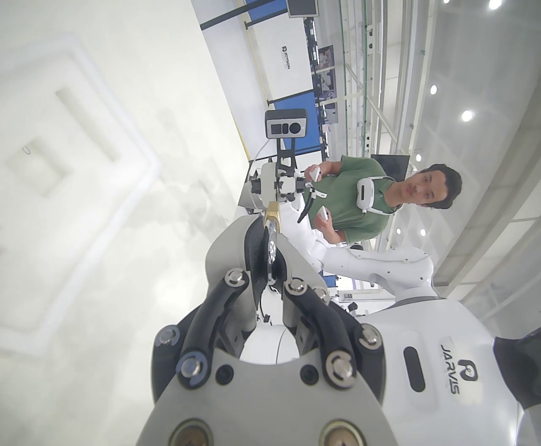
Which is more close to camera, the foam tray seen at (139, 168) or pixel (388, 100)? Answer in a sentence.
=> Between the foam tray seen at (139, 168) and pixel (388, 100), the one closer to the camera is the foam tray seen at (139, 168).
Please verify whether the lens is less than 0.1 m from pixel (212, 309). Answer yes or no.
=> yes
From the camera's viewpoint, is pixel (372, 346) closer in than pixel (451, 39)? Answer yes or no.
=> yes
